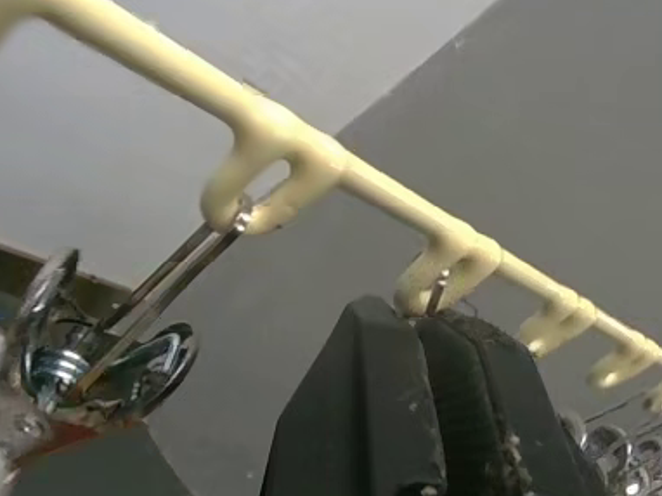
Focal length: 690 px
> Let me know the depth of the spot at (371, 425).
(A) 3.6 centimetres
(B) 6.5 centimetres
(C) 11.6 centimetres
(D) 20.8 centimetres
B
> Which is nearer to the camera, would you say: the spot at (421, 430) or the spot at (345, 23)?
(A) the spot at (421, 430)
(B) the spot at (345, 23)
A
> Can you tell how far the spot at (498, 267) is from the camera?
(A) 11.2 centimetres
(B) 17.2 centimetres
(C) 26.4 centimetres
A
